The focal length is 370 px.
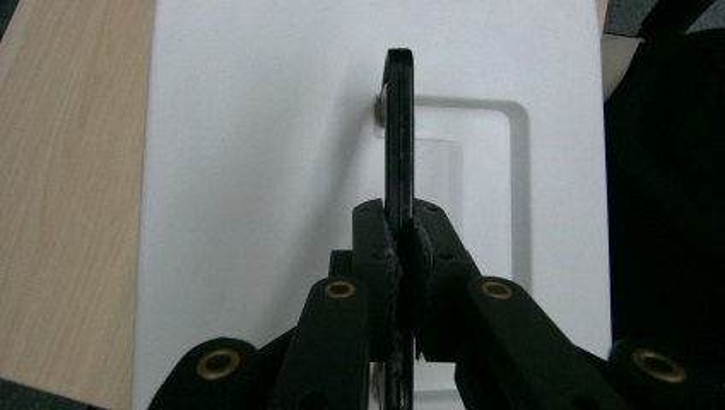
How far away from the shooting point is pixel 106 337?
13.33 inches

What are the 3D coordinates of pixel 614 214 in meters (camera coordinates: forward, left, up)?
(0.401, -0.274, -0.010)

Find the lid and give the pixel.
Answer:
[259,171]

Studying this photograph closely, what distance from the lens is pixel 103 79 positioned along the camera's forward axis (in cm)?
38.1

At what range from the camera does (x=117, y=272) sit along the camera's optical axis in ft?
1.142

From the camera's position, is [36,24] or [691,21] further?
[691,21]

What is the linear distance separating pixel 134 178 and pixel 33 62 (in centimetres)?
17.3

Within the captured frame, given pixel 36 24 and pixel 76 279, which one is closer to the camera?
pixel 76 279

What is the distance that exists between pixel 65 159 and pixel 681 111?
0.628m

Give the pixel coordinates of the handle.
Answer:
(397, 139)

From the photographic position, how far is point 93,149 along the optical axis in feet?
1.211

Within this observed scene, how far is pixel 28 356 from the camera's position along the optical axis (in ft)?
1.119

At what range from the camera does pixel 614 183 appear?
39.7cm

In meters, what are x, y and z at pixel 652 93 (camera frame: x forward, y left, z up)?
(0.402, -0.316, 0.123)

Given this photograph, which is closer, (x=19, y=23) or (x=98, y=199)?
(x=98, y=199)

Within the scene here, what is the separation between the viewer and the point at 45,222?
0.359m

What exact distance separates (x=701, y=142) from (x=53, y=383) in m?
0.654

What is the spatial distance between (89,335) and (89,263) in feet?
0.217

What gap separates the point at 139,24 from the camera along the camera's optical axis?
390 mm
